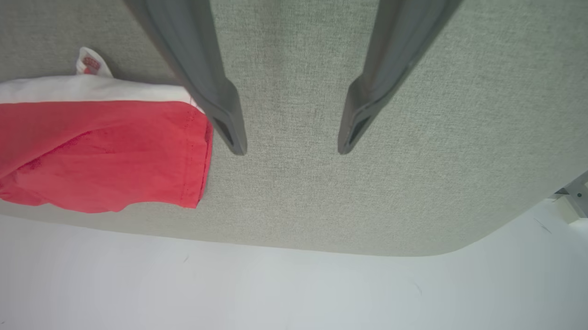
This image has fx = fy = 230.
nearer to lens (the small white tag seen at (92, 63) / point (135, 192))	the small white tag seen at (92, 63)
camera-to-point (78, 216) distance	38 cm
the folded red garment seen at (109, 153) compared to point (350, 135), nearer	point (350, 135)
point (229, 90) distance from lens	8 cm
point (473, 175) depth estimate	23 cm
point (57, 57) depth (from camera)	16 cm
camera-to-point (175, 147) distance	20 cm
